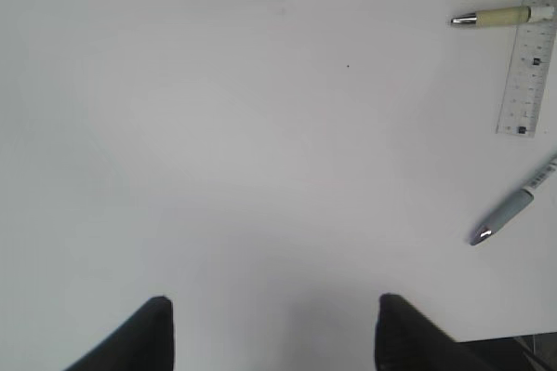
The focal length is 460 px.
Say someone nudges the grey pen @ (520, 199) straight toward the middle of the picture. Would it slide right or left?
=> Left.
If each object's y is its pixel distance from the top edge of the image, which is nearer zero, the beige pen @ (501, 19) or the grey pen @ (520, 199)?
=> The beige pen.
Which of the beige pen @ (501, 19) or the grey pen @ (520, 199) has the larger y coordinate if y increases upward in the image?
=> The beige pen.
